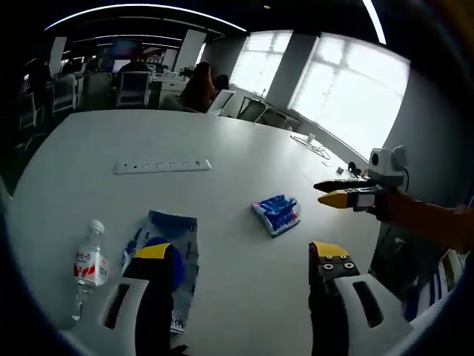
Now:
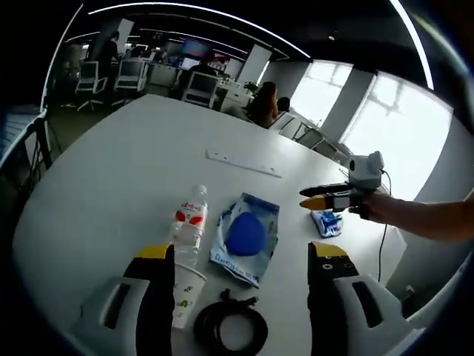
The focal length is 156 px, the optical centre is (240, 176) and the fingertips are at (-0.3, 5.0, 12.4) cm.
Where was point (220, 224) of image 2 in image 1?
[124, 263]
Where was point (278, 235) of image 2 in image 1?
[200, 259]
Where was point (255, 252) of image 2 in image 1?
[173, 290]
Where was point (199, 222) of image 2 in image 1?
[91, 274]
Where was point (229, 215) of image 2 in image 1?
[134, 248]
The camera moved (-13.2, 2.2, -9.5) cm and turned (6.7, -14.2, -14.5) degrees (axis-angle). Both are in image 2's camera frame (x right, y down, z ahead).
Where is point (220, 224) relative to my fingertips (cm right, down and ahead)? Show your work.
Match in image 1: (124, 263)
Lens distortion: too large to triangulate
Depth by eye ~ 29.7 cm
Right of the camera ~ -4.1 cm
Down from the camera ~ 9.4 cm
Offset = (right, down, depth) - fingertips = (-4.1, 9.4, 29.7) - (-0.3, 5.0, 12.4) = (-3.8, 4.4, 17.3) cm
Would closing now pinch that exact spot? no
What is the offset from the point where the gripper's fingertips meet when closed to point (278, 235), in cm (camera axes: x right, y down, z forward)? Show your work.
Match in image 1: (200, 259)
Lens distortion: too large to triangulate
Depth by eye ~ 34.7 cm
Right of the camera ~ 9.1 cm
Down from the camera ~ 14.0 cm
Offset = (right, down, depth) - fingertips = (9.1, 14.0, 34.7) - (-0.3, 5.0, 12.4) = (9.4, 9.0, 22.3) cm
Would closing now pinch that exact spot? no
